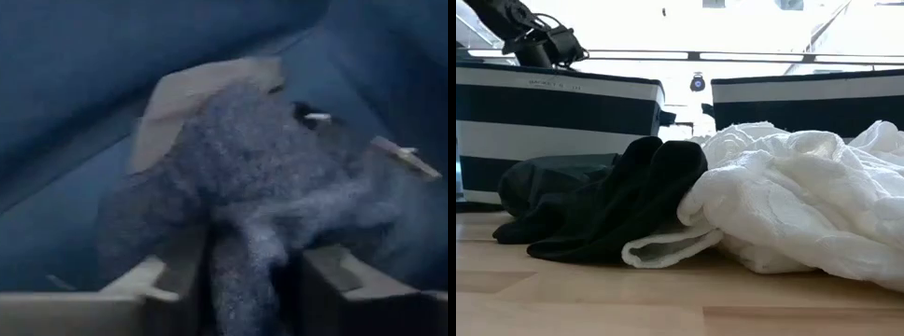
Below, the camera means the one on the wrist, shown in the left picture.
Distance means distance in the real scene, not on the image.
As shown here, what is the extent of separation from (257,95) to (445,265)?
20.9 centimetres

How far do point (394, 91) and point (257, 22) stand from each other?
11.2cm

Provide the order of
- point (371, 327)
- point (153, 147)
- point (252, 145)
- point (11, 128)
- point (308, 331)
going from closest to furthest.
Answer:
point (371, 327), point (308, 331), point (252, 145), point (11, 128), point (153, 147)

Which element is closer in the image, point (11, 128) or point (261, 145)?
point (261, 145)

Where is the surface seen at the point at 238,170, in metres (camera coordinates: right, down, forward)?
(0.004, 0.001, 0.096)

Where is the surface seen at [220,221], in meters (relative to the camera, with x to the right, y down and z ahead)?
(-0.001, 0.015, 0.089)

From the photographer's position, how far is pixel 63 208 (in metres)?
0.220

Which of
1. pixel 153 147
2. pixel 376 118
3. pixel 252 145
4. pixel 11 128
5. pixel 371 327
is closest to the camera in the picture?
pixel 371 327

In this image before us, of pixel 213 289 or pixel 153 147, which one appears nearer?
pixel 213 289

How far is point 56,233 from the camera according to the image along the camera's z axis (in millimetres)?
215

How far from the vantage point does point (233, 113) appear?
0.107m

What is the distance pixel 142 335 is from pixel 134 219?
7.6cm

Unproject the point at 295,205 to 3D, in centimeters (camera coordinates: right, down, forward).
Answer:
(1.9, 1.0, 8.8)

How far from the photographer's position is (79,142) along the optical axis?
220mm

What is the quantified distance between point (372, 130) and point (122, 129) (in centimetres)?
19.0

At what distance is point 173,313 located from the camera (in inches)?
2.06

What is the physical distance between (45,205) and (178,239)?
0.579 feet

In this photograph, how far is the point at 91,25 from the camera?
0.159 m

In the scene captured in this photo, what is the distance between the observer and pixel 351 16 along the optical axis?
24.3 cm

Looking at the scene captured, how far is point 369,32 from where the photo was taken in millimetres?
237

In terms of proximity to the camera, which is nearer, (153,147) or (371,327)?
(371,327)

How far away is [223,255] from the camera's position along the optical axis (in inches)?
3.24

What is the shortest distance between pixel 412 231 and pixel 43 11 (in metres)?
0.265
